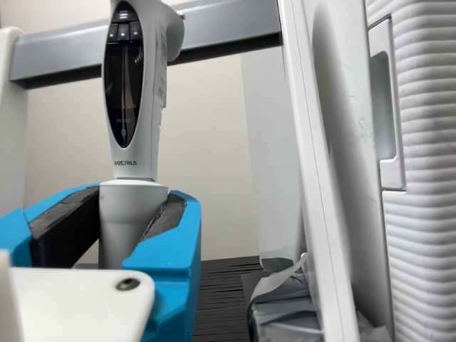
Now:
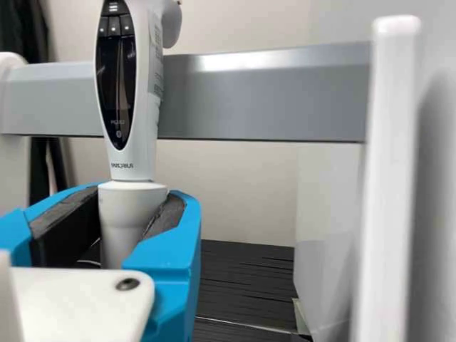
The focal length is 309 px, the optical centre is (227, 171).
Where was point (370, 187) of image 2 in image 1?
[288, 52]
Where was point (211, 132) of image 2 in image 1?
[183, 47]
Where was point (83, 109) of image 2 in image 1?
[84, 50]
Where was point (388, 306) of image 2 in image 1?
[310, 114]
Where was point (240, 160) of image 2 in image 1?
[198, 190]
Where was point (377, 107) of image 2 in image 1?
[284, 10]
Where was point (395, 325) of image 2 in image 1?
[316, 124]
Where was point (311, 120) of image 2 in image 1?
[248, 27]
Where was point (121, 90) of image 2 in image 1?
moved
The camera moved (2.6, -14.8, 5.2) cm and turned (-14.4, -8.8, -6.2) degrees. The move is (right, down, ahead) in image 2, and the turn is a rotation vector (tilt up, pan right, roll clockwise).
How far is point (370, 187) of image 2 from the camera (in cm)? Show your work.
Same point in image 1: (288, 52)
Lens distortion: small
Corrected for the turn = (288, 52) rotated by (14.4, 8.8, 6.2) degrees = (373, -46)
Parallax in y = -46 - 187 = -233 px
Pixels from centre = -46 - 171 = -217 px
Depth = (focal length * move down - pixels from centre * move ahead) / parallax = (309 * (-14.8) - (-217) * 5.2) / (-233) = (-4573.2 - (-1128.4)) / (-233) = -3444.8 / (-233) = 14.8 cm
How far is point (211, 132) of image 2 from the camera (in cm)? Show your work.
Same point in image 1: (183, 47)
Lens distortion: small
Corrected for the turn = (183, 47) rotated by (14.4, 8.8, 6.2) degrees = (248, -56)
Parallax in y = -56 - 132 = -188 px
Pixels from centre = -56 - 171 = -227 px
Depth = (focal length * move down - pixels from centre * move ahead) / parallax = (309 * (-14.8) - (-227) * 5.2) / (-188) = (-4573.2 - (-1180.4)) / (-188) = -3392.8 / (-188) = 18.0 cm
